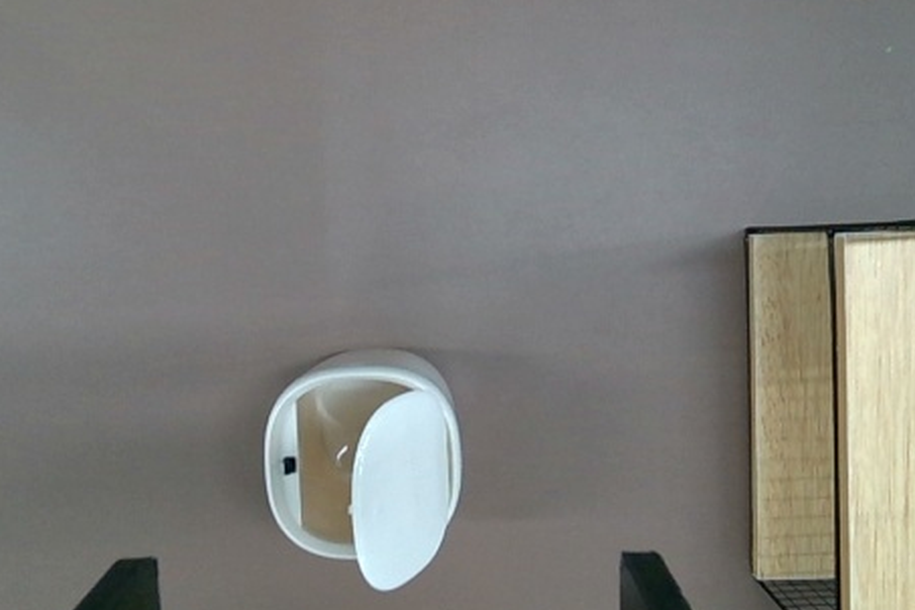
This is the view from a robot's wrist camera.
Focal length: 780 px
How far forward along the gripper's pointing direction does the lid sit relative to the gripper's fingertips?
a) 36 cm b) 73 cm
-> a) 36 cm
